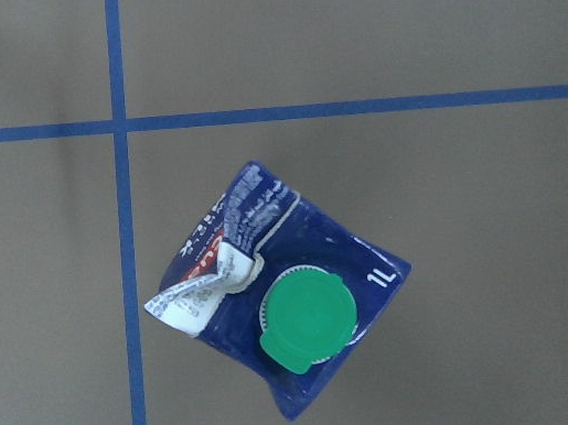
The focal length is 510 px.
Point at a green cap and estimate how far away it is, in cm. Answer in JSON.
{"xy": [310, 305], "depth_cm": 17.5}
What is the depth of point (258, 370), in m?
0.174
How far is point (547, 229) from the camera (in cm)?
37.2
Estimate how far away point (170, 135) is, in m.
0.377
